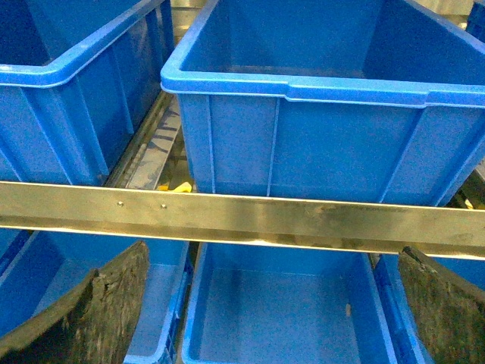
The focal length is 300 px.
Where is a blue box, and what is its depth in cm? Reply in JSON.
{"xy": [267, 305], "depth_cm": 84.3}
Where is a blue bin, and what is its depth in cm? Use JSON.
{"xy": [81, 61], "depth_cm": 31.9}
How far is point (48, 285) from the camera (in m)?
0.830
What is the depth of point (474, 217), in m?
0.328
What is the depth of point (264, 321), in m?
0.813
